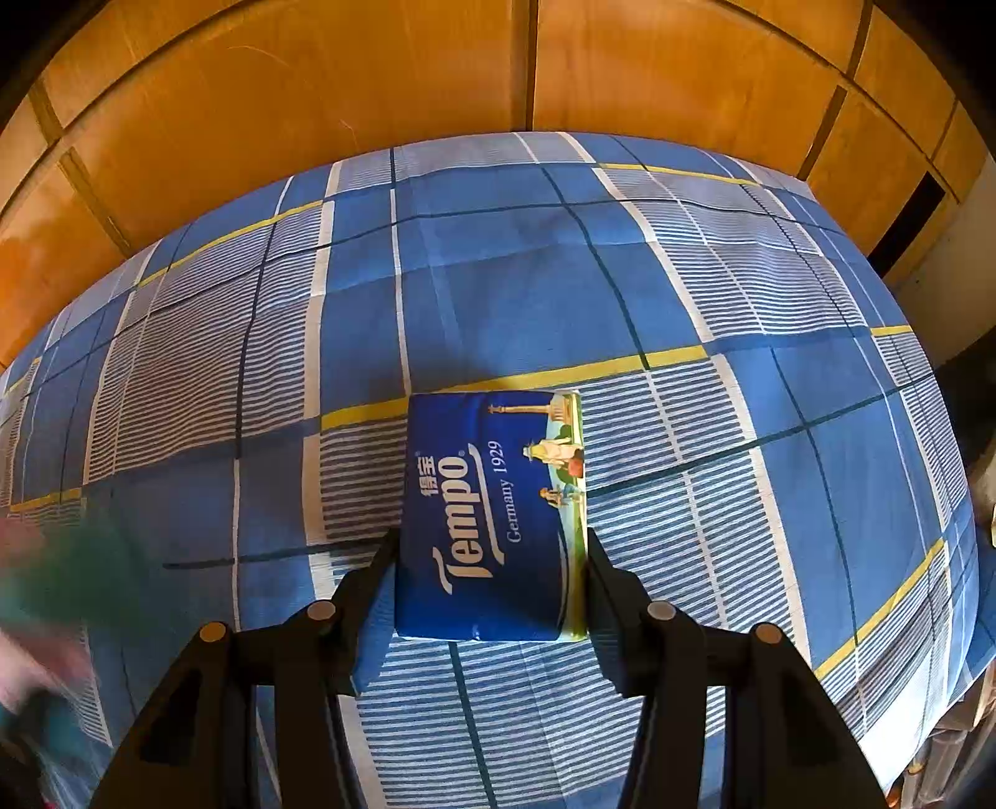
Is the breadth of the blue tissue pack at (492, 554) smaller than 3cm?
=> No
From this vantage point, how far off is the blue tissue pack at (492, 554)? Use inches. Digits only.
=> 3.7
